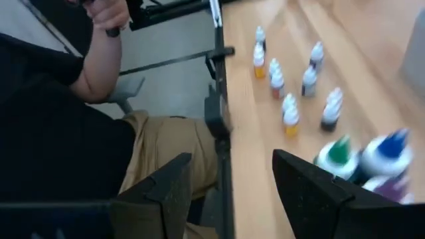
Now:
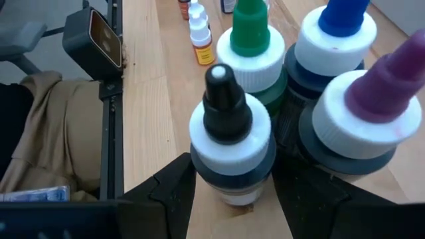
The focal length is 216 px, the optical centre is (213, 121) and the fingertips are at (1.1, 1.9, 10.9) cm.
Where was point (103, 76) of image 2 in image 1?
[219, 136]
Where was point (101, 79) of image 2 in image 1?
[216, 137]
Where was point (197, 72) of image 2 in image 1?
[284, 140]
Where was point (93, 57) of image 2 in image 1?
[219, 126]
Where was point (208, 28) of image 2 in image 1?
[296, 114]
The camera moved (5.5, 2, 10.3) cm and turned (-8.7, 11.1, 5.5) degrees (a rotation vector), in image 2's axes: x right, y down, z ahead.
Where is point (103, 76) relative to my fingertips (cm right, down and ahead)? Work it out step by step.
Match in image 1: (219, 136)
Lens distortion: small
Without the rotation = (219, 136) rotated by (8.7, -11.1, -5.5) degrees = (177, 104)
Shift in x = 177 − 103 = 74 px
Pixels from centre = 177 − 213 = -36 px
Depth = (focal length × move right − pixels from centre × move ahead) / shift = (216 × 5.5 − (-36) × 10.3) / 74 = (1188 − (-370.8)) / 74 = 1558.8 / 74 = 21.1 cm
Right of the camera ≈ -10.9 cm
Down from the camera ≈ -4.4 cm
From the fingertips = (right, down, depth) − fingertips = (-10.9, -4.4, 21.1) − (1.1, 1.9, 10.9) = (-12.0, -6.3, 10.2) cm
Would closing now pinch that exact spot? no
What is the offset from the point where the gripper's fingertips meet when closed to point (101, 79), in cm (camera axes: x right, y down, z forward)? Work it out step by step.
Match in image 1: (216, 137)
Lens distortion: small
Without the rotation = (216, 137) rotated by (8.7, -11.1, -5.5) degrees = (174, 106)
Shift in x = 174 − 101 = 73 px
Pixels from centre = 174 − 213 = -39 px
Depth = (focal length × move right − pixels from centre × move ahead) / shift = (216 × 5.5 − (-39) × 10.3) / 73 = (1188 − (-401.7)) / 73 = 1589.7 / 73 = 21.8 cm
Right of the camera = (x − centre x) × depth / focal length = (101 − 213) × 21.8 / 216 = -11.3 cm
Down from the camera = (y − centre y) × depth / focal length = (79 − 121) × 21.8 / 216 = -4.2 cm
From the fingertips = (right, down, depth) − fingertips = (-11.3, -4.2, 21.8) − (1.1, 1.9, 10.9) = (-12.4, -6.1, 10.9) cm
Would closing now pinch that exact spot? no
